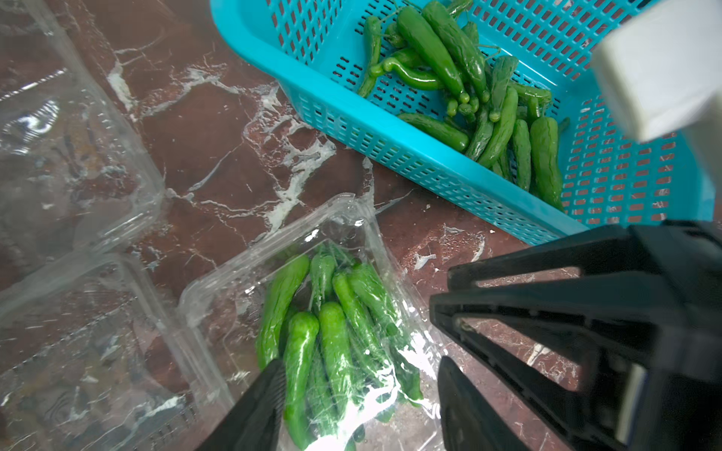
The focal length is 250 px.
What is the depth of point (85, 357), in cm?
18.3
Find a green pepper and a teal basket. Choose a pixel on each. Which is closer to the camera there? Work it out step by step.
Green pepper: pixel (455, 138), depth: about 24.7 cm
Teal basket: pixel (630, 182), depth: about 22.0 cm
Comparison: 22.0 < 24.7
Answer: teal basket
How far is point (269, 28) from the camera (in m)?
0.171
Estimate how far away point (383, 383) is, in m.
0.191
